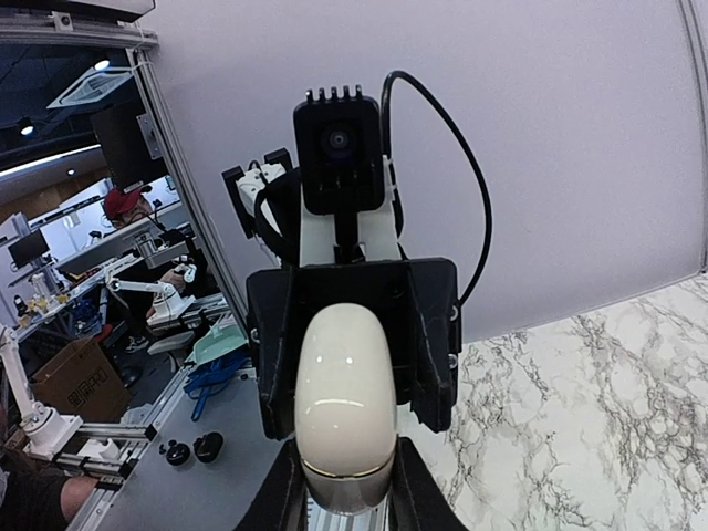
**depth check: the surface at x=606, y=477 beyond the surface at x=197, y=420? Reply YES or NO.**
NO

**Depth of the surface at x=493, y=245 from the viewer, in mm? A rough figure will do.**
651

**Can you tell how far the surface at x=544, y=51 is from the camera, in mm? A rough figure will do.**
509

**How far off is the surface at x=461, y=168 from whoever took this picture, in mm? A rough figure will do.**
609

